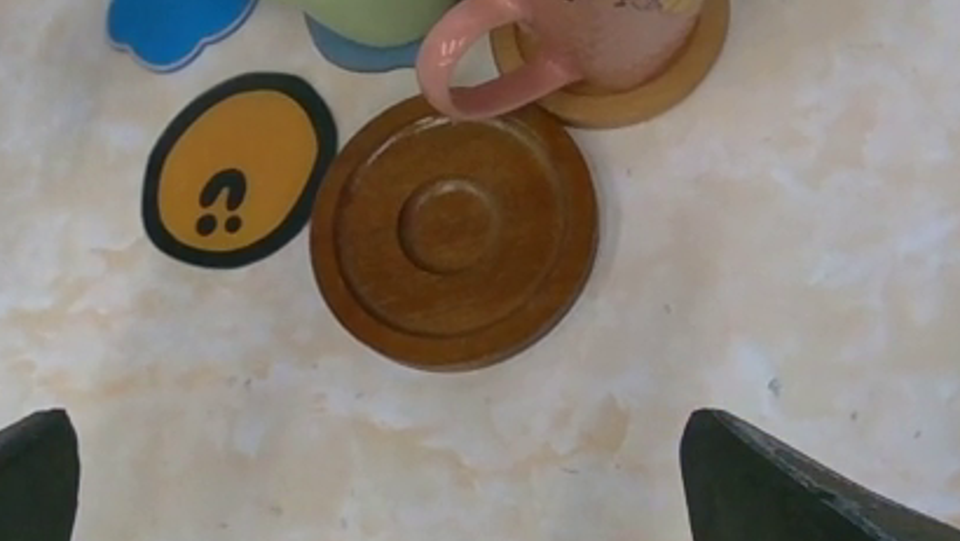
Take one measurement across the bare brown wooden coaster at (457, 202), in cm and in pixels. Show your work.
Actual size ~ 10.8 cm
Opposite edges: (313, 225), (595, 249)
Size in pixels = sqrt((595 - 313)**2 + (249 - 225)**2) = 283 px
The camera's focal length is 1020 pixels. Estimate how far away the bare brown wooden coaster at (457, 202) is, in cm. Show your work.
Distance from the camera = focal length * actual size / size in pixels = 1020 * 10.8 / 283 = 38.9 cm
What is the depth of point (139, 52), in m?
0.45
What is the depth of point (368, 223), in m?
0.39
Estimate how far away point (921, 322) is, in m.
0.33
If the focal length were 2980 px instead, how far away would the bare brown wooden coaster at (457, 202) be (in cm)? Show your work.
Distance from the camera = focal length * actual size / size in pixels = 2980 * 10.8 / 283 = 113.7 cm
